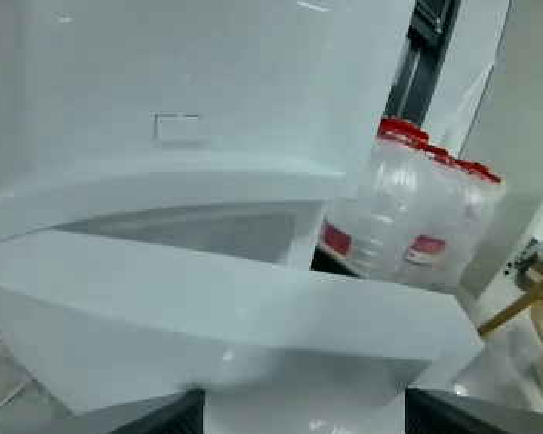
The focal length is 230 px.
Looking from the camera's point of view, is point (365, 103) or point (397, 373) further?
point (365, 103)

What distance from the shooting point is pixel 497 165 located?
2.339 feet

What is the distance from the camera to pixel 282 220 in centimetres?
24.1

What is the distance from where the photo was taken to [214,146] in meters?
0.163

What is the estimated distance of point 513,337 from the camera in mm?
531

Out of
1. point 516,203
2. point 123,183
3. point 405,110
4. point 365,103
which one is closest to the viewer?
point 123,183

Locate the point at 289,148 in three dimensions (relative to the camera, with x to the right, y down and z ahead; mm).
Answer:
(14, -55, 188)

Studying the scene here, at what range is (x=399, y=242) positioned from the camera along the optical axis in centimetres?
48.0

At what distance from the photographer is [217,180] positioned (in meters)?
0.141

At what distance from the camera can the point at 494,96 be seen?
2.310 feet

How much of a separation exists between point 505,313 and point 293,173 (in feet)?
2.327

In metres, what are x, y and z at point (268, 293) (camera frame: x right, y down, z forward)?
(-0.001, 0.026, 0.076)

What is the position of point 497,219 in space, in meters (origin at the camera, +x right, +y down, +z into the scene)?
(0.918, -0.048, 0.706)

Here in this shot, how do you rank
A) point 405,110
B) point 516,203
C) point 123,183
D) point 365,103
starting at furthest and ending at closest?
point 405,110
point 516,203
point 365,103
point 123,183

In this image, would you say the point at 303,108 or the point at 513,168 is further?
the point at 513,168

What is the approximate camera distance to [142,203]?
0.407ft

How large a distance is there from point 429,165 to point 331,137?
45.6cm

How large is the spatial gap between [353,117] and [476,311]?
0.994 meters

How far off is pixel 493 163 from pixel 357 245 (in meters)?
0.819

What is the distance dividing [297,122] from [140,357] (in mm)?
178

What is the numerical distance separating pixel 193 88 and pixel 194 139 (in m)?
0.032

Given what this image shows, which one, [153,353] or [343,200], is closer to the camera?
[153,353]

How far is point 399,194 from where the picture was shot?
1.440 feet
